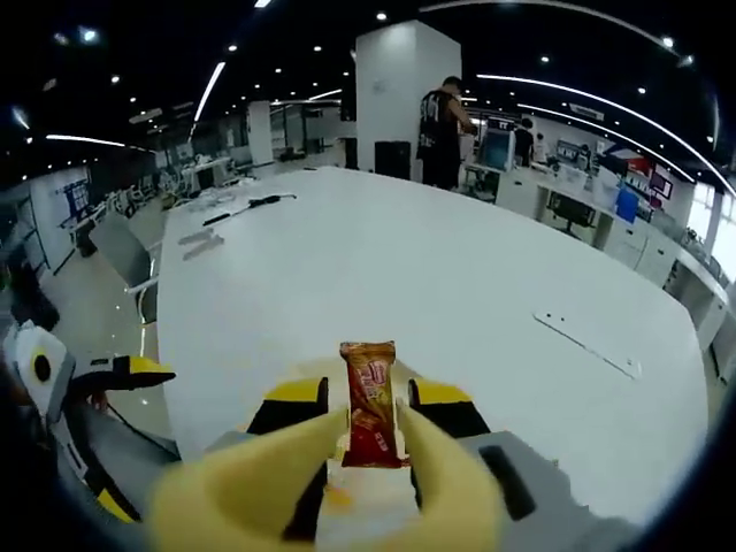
From the viewpoint of this photo, the red snack packet seen at (x=370, y=399) is 0.124 metres away.
From the viewpoint of this photo, the spot at (x=557, y=224) is 2.286 metres away.
From the viewpoint of this photo, the table seen at (x=460, y=288) is 0.445 metres away.
From the viewpoint of this photo, the spot at (x=291, y=445) is 0.060 metres away.
From the viewpoint of this photo, the spot at (x=372, y=166) is 2.998 metres away.
From the viewpoint of this photo, the spot at (x=478, y=146) is 2.010 metres away.
